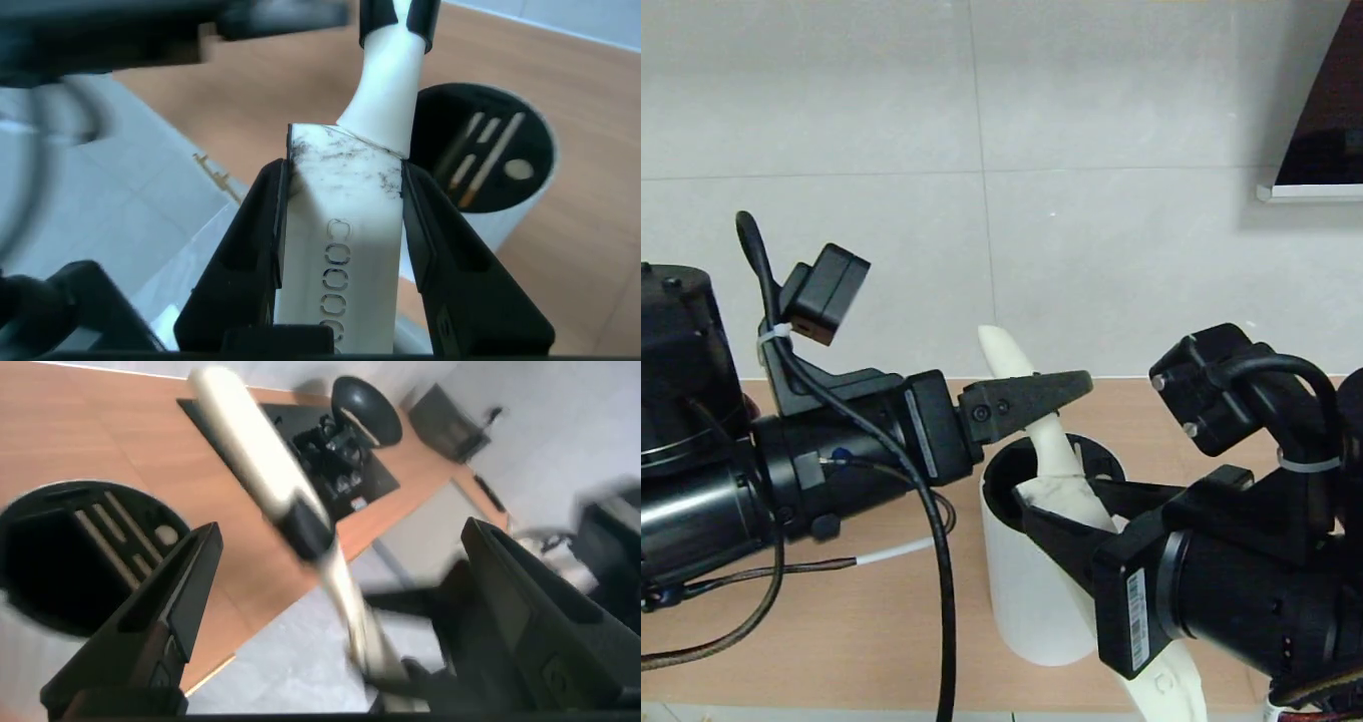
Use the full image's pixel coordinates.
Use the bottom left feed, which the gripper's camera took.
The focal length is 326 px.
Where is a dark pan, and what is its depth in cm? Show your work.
Pixel: (366, 411)
Opposite edges: (332, 390), (402, 435)
Size in pixels = sqrt((402 - 332)^2 + (435 - 390)^2) = 83 px
Physical size: about 26.7 cm
Depth = focal length * physical size / size in pixels = 326 * 26.7 / 83 = 104.9 cm
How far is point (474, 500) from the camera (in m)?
1.672
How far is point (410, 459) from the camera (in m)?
1.337
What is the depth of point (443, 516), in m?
1.756
